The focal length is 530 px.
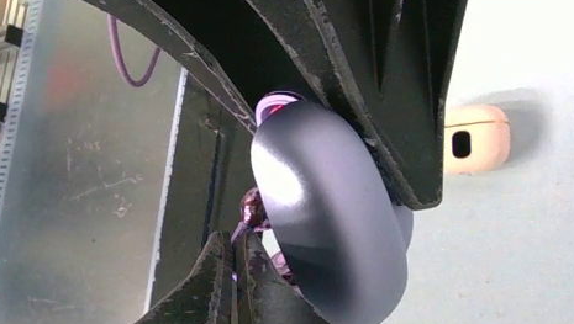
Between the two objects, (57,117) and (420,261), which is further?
(57,117)

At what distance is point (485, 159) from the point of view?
0.355 m

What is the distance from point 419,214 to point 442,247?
0.028 meters

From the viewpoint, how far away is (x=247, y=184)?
0.485 metres

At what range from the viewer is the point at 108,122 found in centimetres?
62.3

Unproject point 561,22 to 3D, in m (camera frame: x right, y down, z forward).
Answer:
(0.179, -0.091, 0.369)

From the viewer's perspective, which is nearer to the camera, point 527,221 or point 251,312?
point 251,312

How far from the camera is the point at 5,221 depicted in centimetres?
71.1

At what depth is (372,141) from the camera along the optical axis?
13.9cm

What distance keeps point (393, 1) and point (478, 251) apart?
0.270 meters

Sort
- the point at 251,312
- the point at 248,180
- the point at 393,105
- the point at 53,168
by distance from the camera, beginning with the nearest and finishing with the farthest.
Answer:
1. the point at 251,312
2. the point at 393,105
3. the point at 248,180
4. the point at 53,168

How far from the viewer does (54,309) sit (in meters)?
0.606

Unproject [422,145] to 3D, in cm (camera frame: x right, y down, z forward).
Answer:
(3.6, -0.4, 14.7)

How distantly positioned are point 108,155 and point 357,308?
0.539 meters

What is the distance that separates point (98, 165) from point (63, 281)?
145 mm

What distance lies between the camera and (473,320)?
14.00 inches

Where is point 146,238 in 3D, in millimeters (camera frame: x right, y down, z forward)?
(-148, 80, 542)

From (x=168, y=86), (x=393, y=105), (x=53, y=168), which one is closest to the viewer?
(x=393, y=105)

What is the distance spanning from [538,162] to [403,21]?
9.94 inches

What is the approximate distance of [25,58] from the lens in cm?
77.4

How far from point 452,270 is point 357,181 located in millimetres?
275

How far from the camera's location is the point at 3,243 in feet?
2.302

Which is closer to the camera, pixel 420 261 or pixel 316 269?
pixel 316 269
